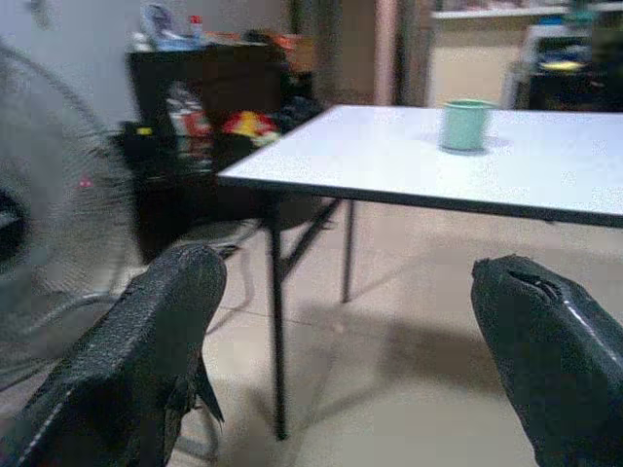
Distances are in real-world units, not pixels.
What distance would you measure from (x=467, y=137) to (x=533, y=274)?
649 mm

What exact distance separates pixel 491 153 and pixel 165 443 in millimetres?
682

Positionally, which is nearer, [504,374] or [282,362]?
[504,374]

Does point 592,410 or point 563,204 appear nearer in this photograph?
point 592,410

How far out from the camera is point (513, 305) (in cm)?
7.8

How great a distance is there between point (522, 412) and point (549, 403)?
0.042 ft

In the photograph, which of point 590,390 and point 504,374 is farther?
point 504,374

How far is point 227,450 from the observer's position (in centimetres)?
85.6

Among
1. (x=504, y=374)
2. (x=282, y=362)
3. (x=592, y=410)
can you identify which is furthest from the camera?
(x=282, y=362)

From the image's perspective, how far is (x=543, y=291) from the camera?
0.072 meters

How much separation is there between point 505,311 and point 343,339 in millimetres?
1117

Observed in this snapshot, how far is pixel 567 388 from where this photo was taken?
0.068 metres

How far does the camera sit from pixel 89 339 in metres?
0.062

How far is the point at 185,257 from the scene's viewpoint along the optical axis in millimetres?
83

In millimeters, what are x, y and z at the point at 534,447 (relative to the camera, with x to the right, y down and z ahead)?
(44, 43, 80)

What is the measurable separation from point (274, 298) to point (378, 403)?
0.416 m

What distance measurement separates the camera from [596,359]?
62 millimetres

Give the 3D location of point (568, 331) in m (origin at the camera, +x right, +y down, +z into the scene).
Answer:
(0.042, 0.016, 0.066)

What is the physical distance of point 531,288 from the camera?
0.074m

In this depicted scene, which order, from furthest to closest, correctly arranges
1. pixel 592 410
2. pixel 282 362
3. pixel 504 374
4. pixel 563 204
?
pixel 282 362, pixel 563 204, pixel 504 374, pixel 592 410

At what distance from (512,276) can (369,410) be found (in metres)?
0.942

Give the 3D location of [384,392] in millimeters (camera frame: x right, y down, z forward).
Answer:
(167, 387, 973)

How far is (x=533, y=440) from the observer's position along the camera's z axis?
0.078m
